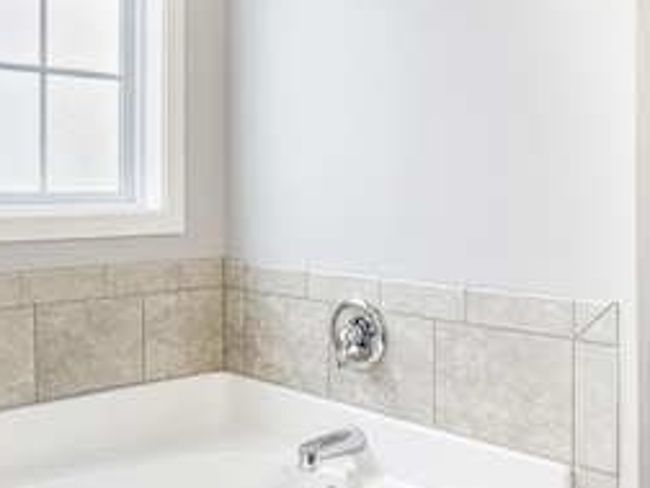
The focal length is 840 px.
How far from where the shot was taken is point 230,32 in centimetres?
241

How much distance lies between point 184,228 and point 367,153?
588mm

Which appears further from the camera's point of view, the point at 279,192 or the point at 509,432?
the point at 279,192

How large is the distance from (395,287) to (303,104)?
550 millimetres

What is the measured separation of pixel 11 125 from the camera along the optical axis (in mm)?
2100

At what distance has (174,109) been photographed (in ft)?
7.53

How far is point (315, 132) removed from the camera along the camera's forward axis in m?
2.17

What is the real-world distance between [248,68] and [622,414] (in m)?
1.32

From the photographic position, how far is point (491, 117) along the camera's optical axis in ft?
5.97

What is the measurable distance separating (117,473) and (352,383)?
2.01 ft

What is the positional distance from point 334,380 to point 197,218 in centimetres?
61

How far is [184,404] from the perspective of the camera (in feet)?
7.56

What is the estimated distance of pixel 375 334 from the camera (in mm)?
2012

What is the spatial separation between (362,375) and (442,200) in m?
0.47

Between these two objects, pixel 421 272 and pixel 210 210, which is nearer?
pixel 421 272

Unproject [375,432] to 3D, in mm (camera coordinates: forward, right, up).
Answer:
(1983, 112, -443)

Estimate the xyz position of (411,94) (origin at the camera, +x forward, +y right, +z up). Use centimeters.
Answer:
(197, 19, 33)

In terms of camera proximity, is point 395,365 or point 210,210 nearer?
point 395,365

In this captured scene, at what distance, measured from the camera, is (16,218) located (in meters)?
1.94

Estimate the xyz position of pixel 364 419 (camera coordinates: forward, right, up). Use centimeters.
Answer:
(201, 9, -42)

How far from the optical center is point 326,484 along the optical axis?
196 centimetres
